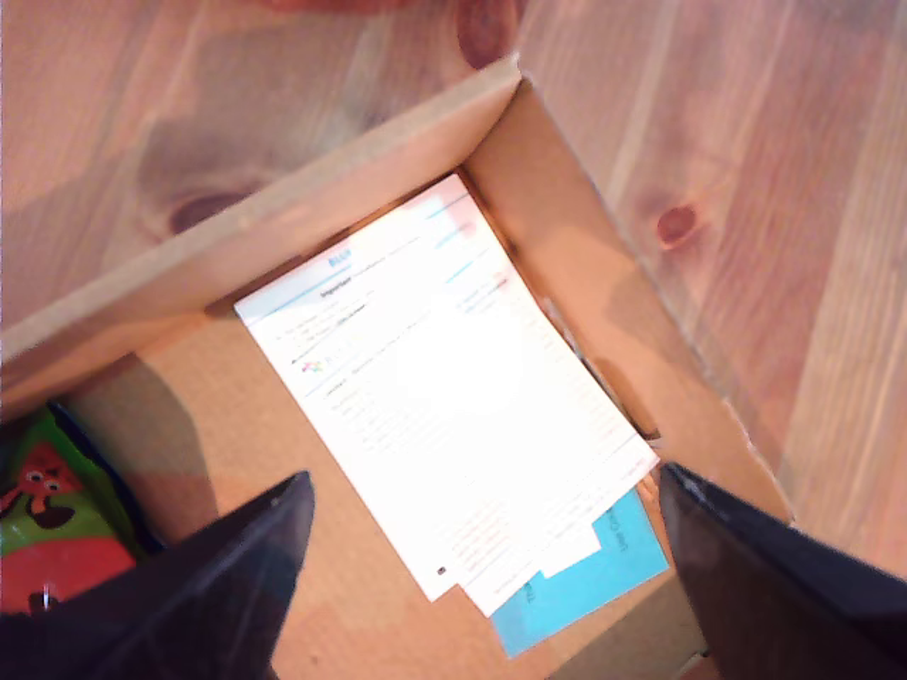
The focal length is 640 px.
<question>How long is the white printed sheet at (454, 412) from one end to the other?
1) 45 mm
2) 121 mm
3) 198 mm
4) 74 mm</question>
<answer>2) 121 mm</answer>
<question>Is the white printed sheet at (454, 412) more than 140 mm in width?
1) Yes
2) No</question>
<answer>2) No</answer>
